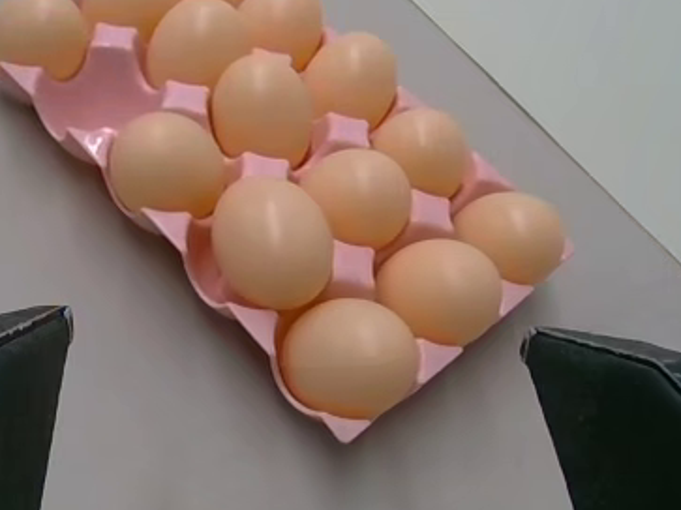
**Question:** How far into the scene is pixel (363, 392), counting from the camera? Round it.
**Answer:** 22 centimetres

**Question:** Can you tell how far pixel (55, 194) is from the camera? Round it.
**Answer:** 28 centimetres

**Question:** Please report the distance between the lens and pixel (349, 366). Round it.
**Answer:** 22 centimetres

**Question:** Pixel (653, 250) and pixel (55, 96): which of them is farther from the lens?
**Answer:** pixel (653, 250)

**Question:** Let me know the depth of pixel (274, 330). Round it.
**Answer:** 23 centimetres

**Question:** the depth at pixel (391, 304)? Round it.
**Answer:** 25 centimetres

